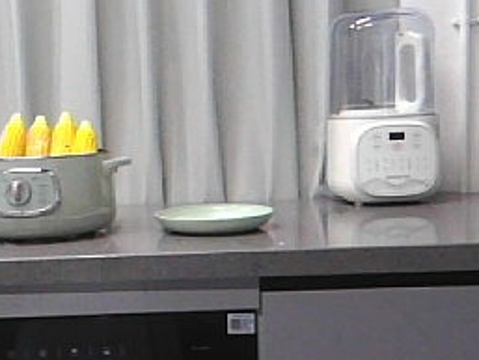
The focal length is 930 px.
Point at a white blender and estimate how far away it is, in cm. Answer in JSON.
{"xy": [381, 129], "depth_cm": 170.5}
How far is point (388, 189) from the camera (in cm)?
172.0
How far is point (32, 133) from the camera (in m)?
1.610
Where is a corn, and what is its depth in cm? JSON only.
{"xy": [12, 144], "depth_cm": 157.4}
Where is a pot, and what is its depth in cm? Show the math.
Position in the image: (28, 198)
Opposite edges: (39, 157), (42, 237)
Apparent span = sqrt((42 - 39)^2 + (237 - 157)^2) = 80 px
True span: about 12.4 cm
Distance from the camera = focal length * true span / apparent span = 930 * 12.4 / 80 = 144.2 cm
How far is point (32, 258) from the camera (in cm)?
133.0
